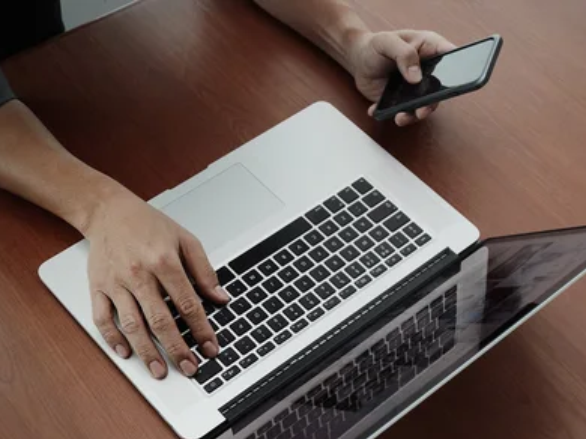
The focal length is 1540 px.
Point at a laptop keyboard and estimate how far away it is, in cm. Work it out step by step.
Pixel: (301, 275)
Endpoints: (196, 375), (394, 206)
Span in the image = sqrt((394 - 196)^2 + (375 - 206)^2) = 260 px
Actual span: about 25.9 cm
Distance from the camera = focal length * actual span / span in the image = 1540 * 25.9 / 260 = 153.4 cm
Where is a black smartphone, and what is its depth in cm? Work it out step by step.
Pixel: (441, 78)
Endpoints: (374, 112), (502, 45)
Span in the image = sqrt((502 - 374)^2 + (112 - 45)^2) = 144 px
Actual span: about 15.0 cm
Distance from the camera = focal length * actual span / span in the image = 1540 * 15.0 / 144 = 160.4 cm
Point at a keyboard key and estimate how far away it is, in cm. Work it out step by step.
Pixel: (269, 245)
Endpoints: (233, 269), (307, 221)
Span in the image = sqrt((307 - 233)^2 + (269 - 221)^2) = 88 px
Actual span: about 8.8 cm
Distance from the camera = focal length * actual span / span in the image = 1540 * 8.8 / 88 = 154.0 cm
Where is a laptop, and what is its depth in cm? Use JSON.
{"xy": [332, 296], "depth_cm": 152.0}
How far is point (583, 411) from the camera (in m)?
1.50
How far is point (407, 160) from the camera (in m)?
1.64
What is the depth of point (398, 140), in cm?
165.3
